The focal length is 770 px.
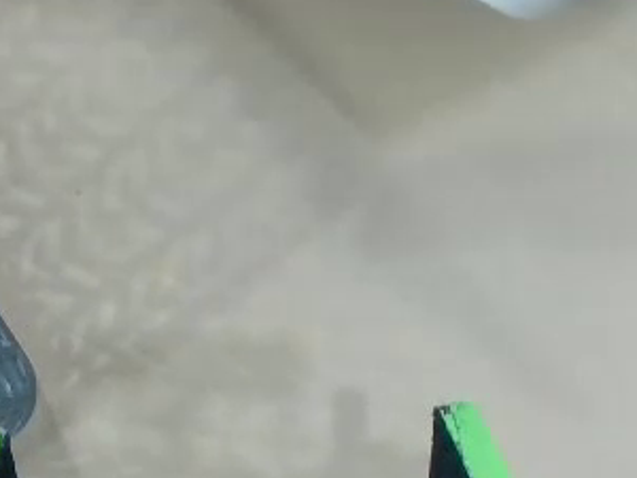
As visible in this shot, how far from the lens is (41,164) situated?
0.255m

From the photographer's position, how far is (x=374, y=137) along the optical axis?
0.840 feet

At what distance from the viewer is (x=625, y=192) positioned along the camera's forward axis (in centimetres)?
25.5

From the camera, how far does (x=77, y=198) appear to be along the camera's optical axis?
0.254 metres

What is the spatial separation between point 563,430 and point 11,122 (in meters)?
0.221

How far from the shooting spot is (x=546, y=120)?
0.257m

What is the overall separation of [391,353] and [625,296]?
0.275ft

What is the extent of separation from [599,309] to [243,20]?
159 millimetres

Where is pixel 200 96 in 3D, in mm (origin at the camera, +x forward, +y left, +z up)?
(257, 40, 49)

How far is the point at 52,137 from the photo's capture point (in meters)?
0.256

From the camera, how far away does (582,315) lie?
251 millimetres

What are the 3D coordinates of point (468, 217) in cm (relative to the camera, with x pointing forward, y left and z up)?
(25.4, -5.0, 0.7)

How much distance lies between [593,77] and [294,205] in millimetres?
116

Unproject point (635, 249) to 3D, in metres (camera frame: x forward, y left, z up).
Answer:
(0.253, -0.111, -0.005)

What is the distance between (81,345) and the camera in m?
0.249

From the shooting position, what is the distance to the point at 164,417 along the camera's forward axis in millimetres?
247

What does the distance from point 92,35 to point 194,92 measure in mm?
44
